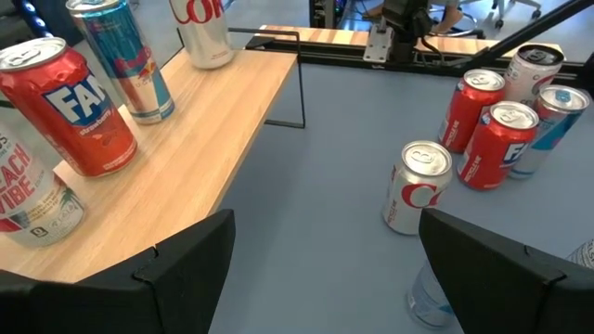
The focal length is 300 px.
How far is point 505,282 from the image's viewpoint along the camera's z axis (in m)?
0.068

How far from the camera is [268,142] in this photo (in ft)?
1.832

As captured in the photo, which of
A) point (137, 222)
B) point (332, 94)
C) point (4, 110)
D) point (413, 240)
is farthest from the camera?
point (4, 110)

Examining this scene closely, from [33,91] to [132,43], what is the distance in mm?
100

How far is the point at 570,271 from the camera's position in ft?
0.201

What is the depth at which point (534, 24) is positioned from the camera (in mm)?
556

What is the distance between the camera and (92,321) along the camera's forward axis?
0.044m

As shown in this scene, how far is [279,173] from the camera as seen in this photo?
0.503 metres

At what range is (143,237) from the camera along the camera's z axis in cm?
26.2

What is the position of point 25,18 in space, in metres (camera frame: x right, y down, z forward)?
(-2.339, -1.290, 2.538)

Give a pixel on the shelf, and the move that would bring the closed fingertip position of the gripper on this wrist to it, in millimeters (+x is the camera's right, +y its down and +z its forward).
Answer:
(187,158), offset (-134, -32, 220)

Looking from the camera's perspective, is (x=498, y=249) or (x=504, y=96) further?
(x=504, y=96)

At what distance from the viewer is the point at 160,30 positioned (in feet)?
9.463

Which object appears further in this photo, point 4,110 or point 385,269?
point 4,110

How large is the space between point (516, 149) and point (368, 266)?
24.5 centimetres

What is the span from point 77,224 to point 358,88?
1.814ft

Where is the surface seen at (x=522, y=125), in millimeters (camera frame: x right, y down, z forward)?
(278, -55, 371)
